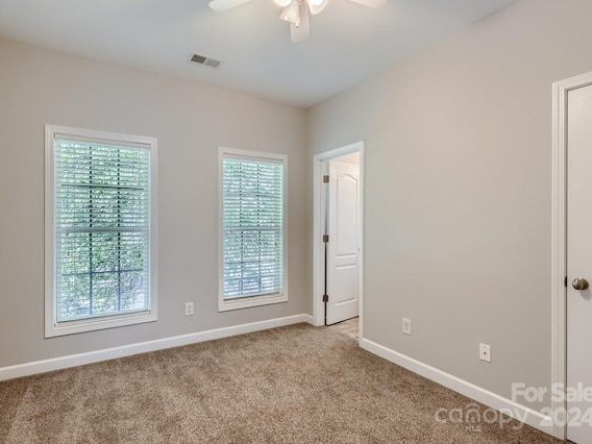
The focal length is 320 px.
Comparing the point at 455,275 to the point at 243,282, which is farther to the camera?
the point at 243,282

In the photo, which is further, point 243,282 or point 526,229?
point 243,282

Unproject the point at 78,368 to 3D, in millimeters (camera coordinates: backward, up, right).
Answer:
(-2680, -1260, -1873)

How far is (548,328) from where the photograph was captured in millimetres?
1972

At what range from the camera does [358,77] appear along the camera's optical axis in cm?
320

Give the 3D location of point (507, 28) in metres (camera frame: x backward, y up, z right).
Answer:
(-2.16, 1.28, 1.40)

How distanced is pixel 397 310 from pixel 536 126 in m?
1.75

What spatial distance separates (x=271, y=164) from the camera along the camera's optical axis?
3867mm

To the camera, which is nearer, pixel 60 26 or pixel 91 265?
pixel 60 26

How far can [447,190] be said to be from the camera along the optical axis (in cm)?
254

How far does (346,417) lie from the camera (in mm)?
2079

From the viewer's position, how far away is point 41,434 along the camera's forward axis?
1.85 meters

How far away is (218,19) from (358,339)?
3.25 metres

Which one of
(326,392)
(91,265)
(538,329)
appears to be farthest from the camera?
(91,265)

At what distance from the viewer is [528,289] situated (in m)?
2.07

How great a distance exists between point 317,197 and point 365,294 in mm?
1326

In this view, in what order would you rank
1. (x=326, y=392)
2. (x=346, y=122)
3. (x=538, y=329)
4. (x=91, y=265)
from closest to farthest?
1. (x=538, y=329)
2. (x=326, y=392)
3. (x=91, y=265)
4. (x=346, y=122)

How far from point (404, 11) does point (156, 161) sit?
2435mm

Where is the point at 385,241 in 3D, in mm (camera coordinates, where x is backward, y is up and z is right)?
(-3044, -182, 838)

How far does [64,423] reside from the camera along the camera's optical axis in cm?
195

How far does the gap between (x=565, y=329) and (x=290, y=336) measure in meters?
2.42

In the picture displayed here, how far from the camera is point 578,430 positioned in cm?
186

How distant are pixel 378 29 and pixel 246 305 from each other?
116 inches
